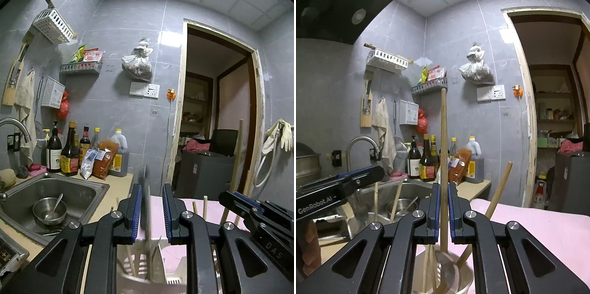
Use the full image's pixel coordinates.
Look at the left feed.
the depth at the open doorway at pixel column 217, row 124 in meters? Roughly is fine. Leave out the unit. 1.86
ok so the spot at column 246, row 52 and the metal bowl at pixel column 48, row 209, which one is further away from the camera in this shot spot at column 246, row 52
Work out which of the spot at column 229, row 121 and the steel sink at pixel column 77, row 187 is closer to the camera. steel sink at pixel column 77, row 187
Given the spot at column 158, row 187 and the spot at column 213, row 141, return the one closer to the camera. spot at column 158, row 187
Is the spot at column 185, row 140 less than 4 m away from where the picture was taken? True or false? True
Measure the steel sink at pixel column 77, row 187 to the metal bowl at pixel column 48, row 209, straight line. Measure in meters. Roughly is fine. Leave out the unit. 0.18
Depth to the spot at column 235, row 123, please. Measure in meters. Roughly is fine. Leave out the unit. 1.38
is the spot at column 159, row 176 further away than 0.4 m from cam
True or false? True
